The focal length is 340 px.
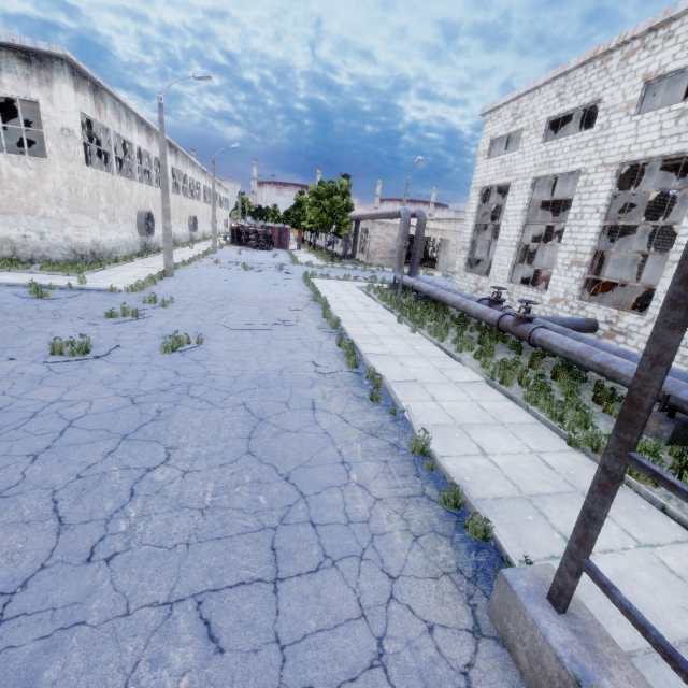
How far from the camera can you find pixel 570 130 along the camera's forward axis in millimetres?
21438

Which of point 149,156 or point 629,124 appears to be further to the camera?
point 149,156

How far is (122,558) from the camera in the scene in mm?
3609

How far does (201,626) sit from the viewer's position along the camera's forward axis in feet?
10.1

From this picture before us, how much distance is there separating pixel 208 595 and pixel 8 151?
5467 cm

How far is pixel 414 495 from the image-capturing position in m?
4.95

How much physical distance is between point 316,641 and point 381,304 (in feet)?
52.5

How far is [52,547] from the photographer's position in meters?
3.64

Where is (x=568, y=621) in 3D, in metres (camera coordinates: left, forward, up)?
(-1.87, 2.87, -2.31)

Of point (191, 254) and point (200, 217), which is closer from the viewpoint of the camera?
point (191, 254)

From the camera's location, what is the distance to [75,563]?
11.5ft

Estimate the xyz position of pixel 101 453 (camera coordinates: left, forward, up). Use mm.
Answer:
(3601, 5109, -1621)

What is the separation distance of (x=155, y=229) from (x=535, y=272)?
31.4 metres

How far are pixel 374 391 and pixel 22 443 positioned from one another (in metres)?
6.27

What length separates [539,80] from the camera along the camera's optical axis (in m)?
16.4

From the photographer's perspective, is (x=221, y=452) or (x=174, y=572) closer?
(x=174, y=572)

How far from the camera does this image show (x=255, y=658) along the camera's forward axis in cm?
290

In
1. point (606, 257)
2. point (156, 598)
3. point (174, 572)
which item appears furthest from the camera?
point (606, 257)

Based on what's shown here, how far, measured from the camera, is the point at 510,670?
3.01 metres

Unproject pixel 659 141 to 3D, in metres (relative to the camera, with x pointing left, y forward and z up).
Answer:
(-10.45, 11.40, 6.71)

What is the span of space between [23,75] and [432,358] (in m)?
23.0

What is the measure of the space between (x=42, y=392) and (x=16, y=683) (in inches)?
211

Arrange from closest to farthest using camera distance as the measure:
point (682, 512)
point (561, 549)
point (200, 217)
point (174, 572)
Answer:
point (174, 572), point (561, 549), point (682, 512), point (200, 217)
